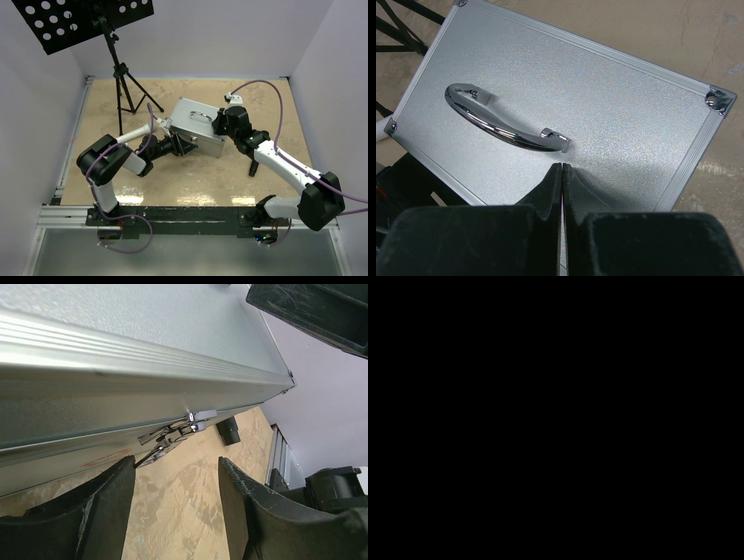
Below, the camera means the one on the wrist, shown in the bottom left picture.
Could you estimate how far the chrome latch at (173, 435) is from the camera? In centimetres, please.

14.5

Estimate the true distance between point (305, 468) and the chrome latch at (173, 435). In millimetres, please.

717

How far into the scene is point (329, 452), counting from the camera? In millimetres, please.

686

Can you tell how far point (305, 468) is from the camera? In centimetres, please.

73.6

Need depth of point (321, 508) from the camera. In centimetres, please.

39.1

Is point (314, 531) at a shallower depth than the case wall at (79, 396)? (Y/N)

Y.

